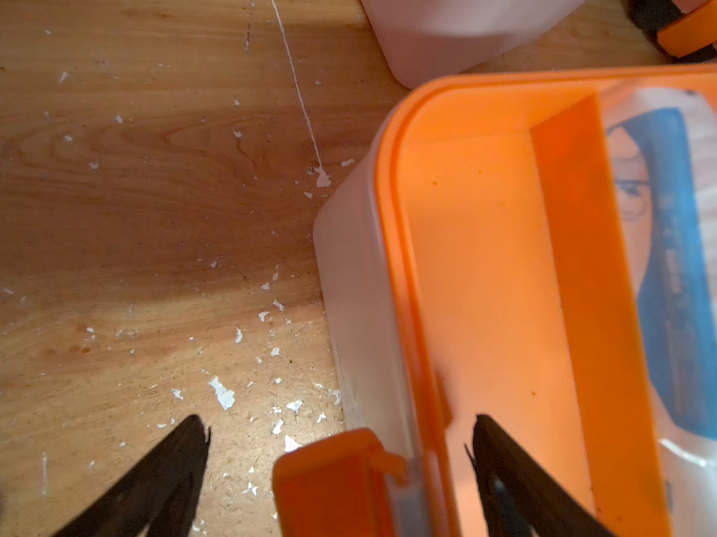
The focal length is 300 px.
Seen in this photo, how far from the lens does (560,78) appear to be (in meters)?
0.092

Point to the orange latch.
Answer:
[323,483]

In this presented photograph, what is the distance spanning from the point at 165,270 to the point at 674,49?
45.6 centimetres

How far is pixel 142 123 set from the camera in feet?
0.539

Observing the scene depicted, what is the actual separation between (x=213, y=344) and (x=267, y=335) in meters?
0.032

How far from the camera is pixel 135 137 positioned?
16.3 cm

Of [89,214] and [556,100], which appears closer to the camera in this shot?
[556,100]

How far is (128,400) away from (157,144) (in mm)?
138

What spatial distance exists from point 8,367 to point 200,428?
14.4 centimetres

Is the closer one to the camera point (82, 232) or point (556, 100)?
point (556, 100)

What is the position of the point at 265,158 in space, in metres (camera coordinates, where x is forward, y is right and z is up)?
(0.186, -0.059, 0.066)

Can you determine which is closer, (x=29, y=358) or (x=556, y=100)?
(x=556, y=100)

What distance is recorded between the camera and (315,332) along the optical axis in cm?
19.6

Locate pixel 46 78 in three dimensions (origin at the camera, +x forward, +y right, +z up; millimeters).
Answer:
(150, -169, 97)

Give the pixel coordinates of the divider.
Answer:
(572,288)

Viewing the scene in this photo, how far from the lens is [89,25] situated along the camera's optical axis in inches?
6.13

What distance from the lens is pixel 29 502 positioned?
14.9 centimetres

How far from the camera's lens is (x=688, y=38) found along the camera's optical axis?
0.274 meters

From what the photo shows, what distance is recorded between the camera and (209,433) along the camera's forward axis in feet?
0.576
